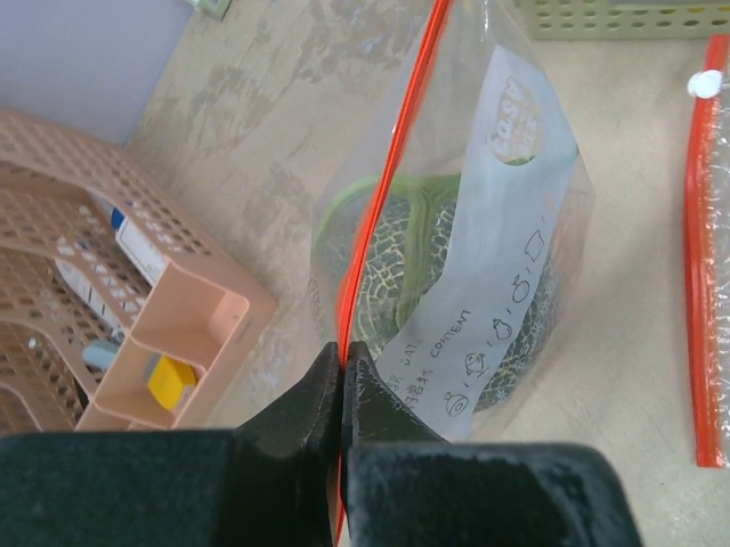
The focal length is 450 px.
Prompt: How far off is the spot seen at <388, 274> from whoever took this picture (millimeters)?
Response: Estimated at 150mm.

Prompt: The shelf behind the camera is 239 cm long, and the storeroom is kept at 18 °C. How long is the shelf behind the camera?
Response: 239 cm

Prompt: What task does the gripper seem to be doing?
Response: It seems to be gripping a clear bag by its edge, perhaps to open, close or move it.

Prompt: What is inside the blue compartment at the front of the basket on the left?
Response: The compartment is pinkish-orange, not blue; it holds something yellow.

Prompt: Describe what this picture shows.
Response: A dark gripper pinches the red edge of a clear bag with something green inside, with plastic baskets and another red-edged bag nearby on a pale surface.

